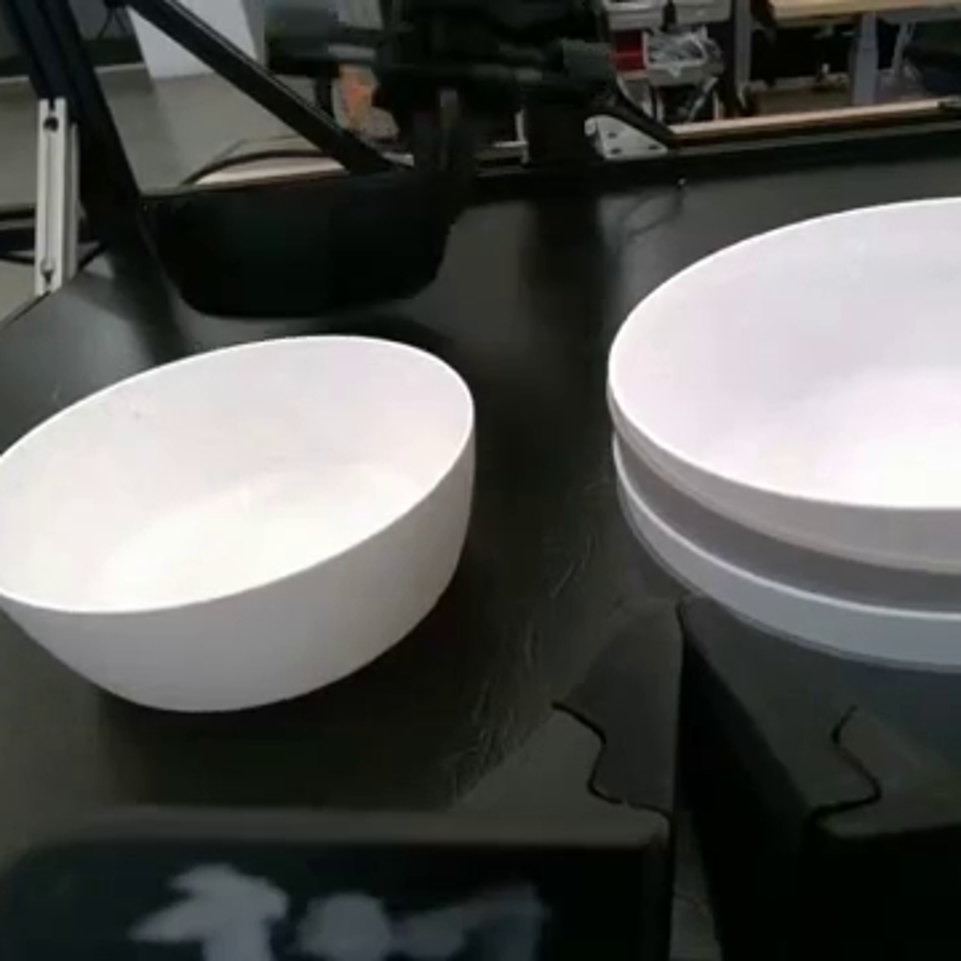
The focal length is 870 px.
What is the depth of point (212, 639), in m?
0.226
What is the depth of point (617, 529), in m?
0.321
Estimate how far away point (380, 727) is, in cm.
25.5
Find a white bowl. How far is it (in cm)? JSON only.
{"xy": [214, 524], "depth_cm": 33.2}
